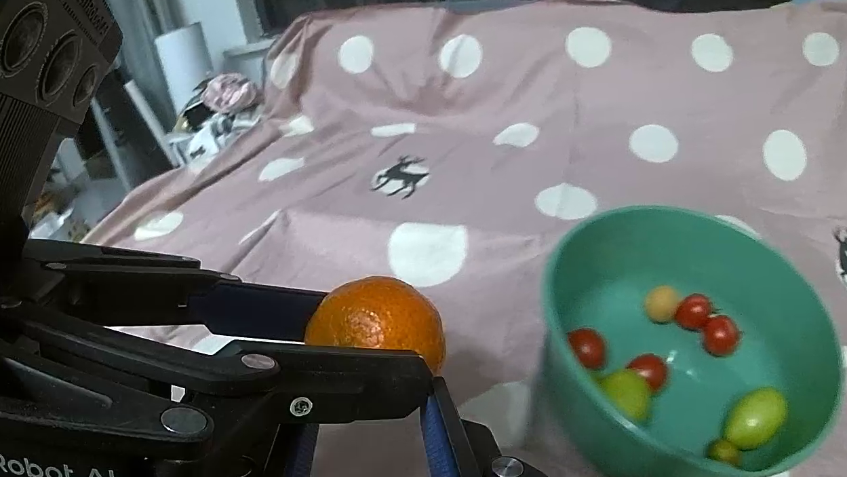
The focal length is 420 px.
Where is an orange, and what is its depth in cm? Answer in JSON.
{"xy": [377, 311], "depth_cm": 12.2}
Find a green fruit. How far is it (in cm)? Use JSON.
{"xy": [626, 387], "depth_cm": 19.3}
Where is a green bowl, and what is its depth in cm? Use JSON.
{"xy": [603, 268], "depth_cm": 26.8}
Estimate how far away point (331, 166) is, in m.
0.556
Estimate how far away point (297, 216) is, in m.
0.421
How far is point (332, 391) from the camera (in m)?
0.089
